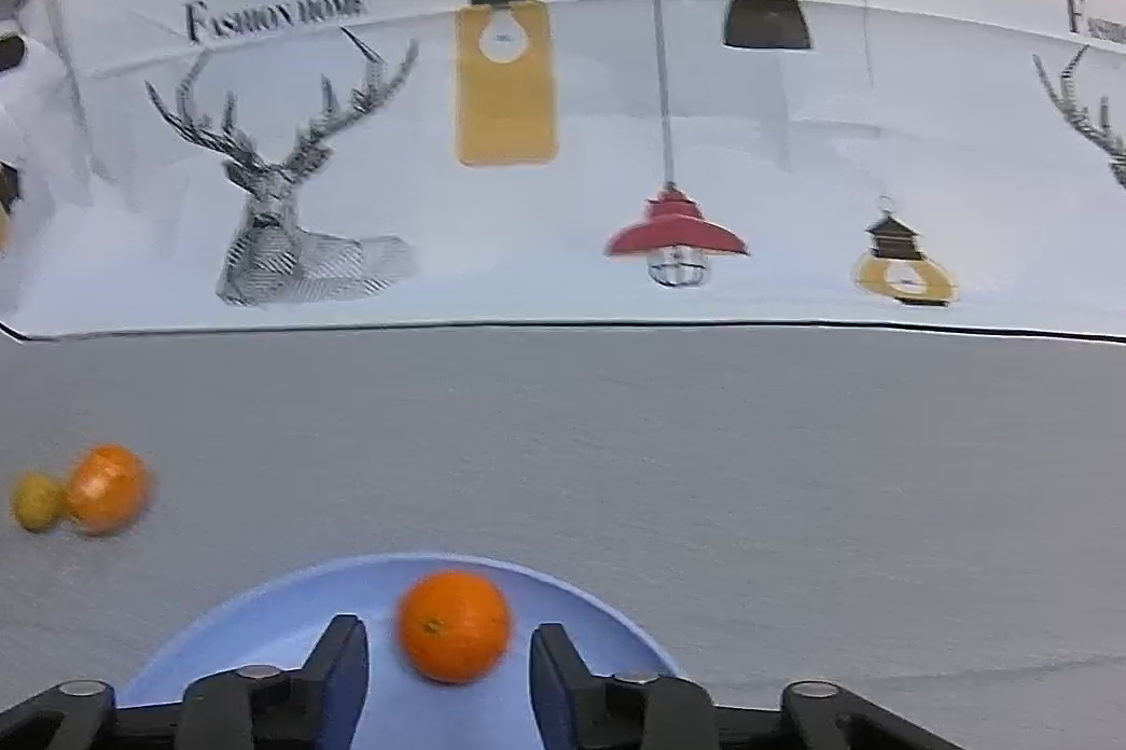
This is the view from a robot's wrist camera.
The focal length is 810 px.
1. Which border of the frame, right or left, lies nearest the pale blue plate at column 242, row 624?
left
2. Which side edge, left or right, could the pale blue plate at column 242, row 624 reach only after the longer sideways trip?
right
